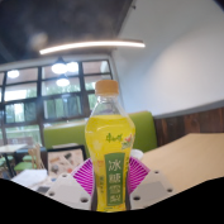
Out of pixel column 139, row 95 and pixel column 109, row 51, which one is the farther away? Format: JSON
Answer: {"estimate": "pixel column 109, row 51"}
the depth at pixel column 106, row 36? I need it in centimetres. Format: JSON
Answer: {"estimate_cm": 249}
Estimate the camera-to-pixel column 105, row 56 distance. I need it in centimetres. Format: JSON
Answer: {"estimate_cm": 332}
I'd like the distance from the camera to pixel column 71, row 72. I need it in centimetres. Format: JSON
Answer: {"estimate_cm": 302}
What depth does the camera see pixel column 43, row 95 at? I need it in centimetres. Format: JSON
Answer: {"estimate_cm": 266}
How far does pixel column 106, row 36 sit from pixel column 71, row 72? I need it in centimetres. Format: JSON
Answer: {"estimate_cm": 150}
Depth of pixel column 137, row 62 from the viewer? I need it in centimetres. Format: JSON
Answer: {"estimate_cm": 199}
